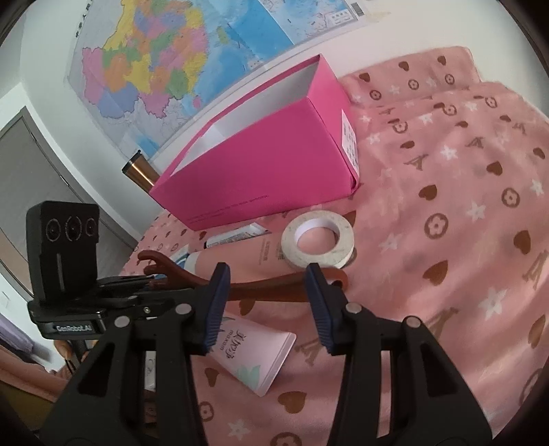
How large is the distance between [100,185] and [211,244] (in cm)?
134.6

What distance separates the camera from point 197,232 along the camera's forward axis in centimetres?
34.8

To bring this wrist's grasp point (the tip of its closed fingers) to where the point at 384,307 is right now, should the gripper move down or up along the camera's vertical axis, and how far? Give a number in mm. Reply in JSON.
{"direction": "down", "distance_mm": 20}

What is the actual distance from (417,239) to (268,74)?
396mm

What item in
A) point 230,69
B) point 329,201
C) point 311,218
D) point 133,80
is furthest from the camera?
point 133,80

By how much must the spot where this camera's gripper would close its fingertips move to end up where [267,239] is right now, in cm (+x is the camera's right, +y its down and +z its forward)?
(0.0, -1.5, 6.5)

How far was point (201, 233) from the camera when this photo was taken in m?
0.34

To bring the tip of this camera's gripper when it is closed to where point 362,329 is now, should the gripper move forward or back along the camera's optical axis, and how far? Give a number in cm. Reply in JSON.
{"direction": "back", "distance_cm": 6.6}

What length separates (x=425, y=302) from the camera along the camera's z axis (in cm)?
8.9

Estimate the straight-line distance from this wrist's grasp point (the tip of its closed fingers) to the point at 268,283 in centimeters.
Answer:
0.6

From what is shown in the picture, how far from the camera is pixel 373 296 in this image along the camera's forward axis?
0.382 ft

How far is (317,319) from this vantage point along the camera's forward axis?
0.278ft

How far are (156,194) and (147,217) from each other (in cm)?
103.8

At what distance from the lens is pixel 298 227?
173mm

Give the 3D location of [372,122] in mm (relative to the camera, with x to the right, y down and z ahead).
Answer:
(154, -135, 258)

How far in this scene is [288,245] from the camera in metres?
0.17

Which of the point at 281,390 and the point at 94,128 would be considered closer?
the point at 281,390

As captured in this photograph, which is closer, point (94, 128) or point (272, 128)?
point (272, 128)

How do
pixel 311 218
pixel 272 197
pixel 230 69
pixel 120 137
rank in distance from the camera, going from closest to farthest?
pixel 311 218 < pixel 272 197 < pixel 230 69 < pixel 120 137

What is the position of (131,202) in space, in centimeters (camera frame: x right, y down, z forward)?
(-81.3, -7.6, 109.1)

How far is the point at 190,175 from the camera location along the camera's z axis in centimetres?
23.7

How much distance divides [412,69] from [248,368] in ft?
1.48

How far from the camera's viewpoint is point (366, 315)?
2.77 inches

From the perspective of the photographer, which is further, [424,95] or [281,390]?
[424,95]

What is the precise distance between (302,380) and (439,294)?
0.321 feet

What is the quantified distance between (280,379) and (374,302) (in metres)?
0.08

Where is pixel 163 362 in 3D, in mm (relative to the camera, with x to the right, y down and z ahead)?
(-32, 46, 48)
